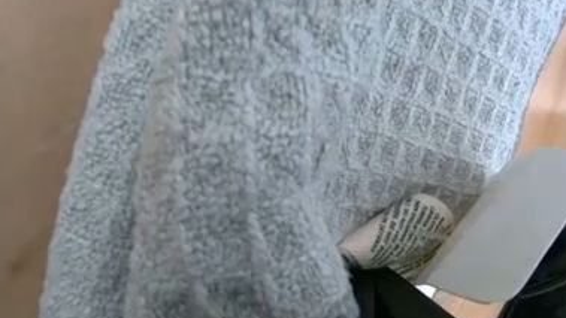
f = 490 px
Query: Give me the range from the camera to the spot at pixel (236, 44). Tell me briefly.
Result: Looks like 69 millimeters.
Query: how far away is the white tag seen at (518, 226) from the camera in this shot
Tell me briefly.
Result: Around 104 millimeters.
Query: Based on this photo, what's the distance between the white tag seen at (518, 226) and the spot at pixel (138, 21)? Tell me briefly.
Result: roughly 87 millimeters
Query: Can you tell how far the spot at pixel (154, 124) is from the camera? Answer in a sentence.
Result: It's 67 millimeters away.
